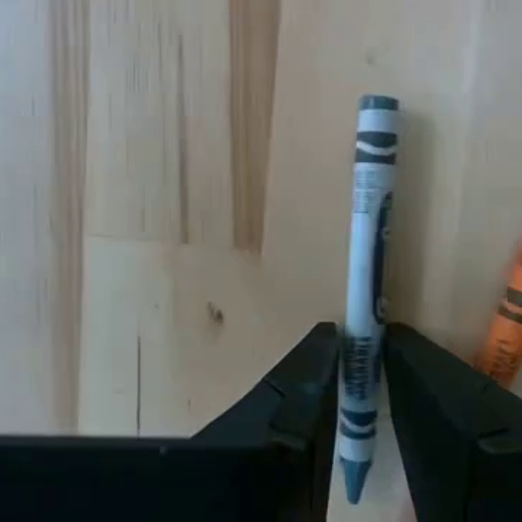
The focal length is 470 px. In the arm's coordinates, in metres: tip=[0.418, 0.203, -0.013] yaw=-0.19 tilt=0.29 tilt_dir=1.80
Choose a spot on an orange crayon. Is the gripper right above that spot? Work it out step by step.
Orange crayon: pixel (521, 308)
Where the gripper would land: (368, 346)
Gap right in the image ≈ 0.029 m
Gap up in the image ≈ 0.012 m
Image right, in the arm's axes = (cos(yaw), sin(yaw)) = (cos(-0.19), sin(-0.19)) = (0.982, -0.189)
Image up, in the arm's axes = (-sin(yaw), cos(yaw)) = (0.189, 0.982)
Move = gap right × image right + gap up × image up = 0.029 × (0.982, -0.189) + 0.012 × (0.189, 0.982) = (0.031, 0.006) m
Goal = tip + move = (0.418, 0.203) + (0.031, 0.006) = (0.449, 0.209) m
Length of the move = √(0.031² + 0.006²) = 0.032 m
Lined up (within 0.02 m)? 0.032 ≥ 0.02, so no
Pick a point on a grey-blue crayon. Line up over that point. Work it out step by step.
Grey-blue crayon: pixel (364, 248)
Where the gripper would land: (368, 346)
Gap right in the image ≈ 0.000 m
Gap up in the image ≈ 0.023 m
Image right, in the arm's axes = (cos(yaw), sin(yaw)) = (cos(-0.19), sin(-0.19)) = (0.982, -0.189)
Image up, in the arm's axes = (-sin(yaw), cos(yaw)) = (0.189, 0.982)
Move = gap right × image right + gap up × image up = 0.000 × (0.982, -0.189) + 0.023 × (0.189, 0.982) = (0.004, 0.023) m
Goal = tip + move = (0.418, 0.203) + (0.004, 0.023) = (0.422, 0.226) m
Length of the move = √(0.004² + 0.023²) = 0.023 m
Lined up before moving (within 0.02 m)? 0.023 ≥ 0.02, so no
